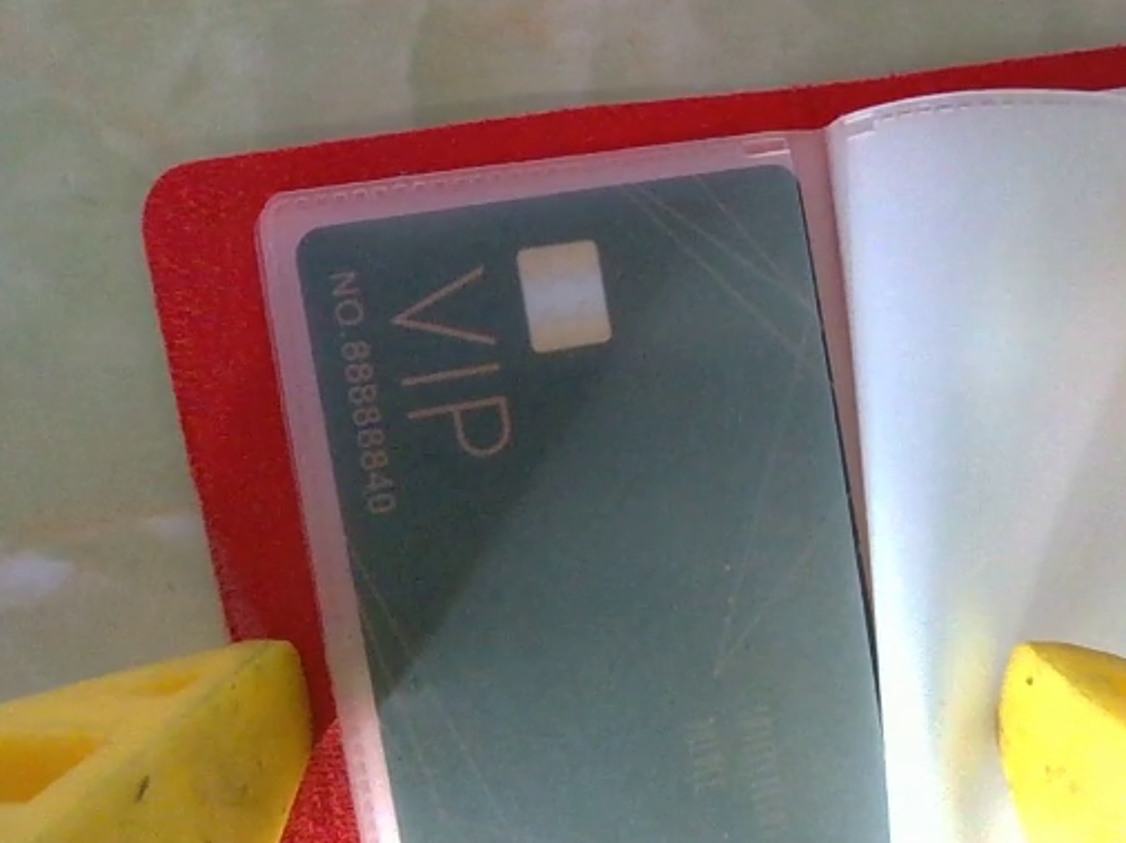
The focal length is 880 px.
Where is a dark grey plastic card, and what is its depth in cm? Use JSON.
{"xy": [577, 388], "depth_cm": 9.5}
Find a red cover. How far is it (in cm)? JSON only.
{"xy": [201, 210], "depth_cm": 9.3}
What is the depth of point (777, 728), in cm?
9.7
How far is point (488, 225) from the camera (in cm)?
9.3
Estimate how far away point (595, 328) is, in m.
0.10
